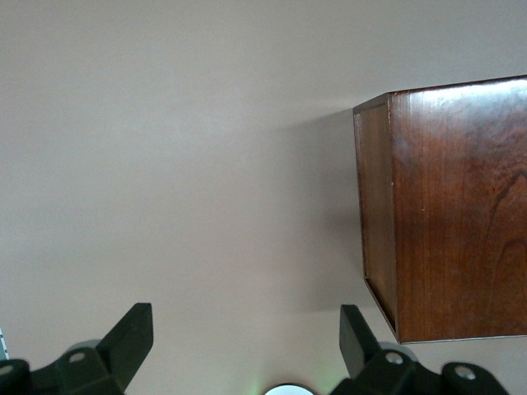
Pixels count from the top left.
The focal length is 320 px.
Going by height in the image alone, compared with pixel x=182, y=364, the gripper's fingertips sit higher.
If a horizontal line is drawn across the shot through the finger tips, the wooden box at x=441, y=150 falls above it.
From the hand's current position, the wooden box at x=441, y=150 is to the right.
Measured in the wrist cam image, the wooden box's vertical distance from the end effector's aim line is 0.105 meters up.
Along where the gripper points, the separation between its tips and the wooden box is 0.242 meters.
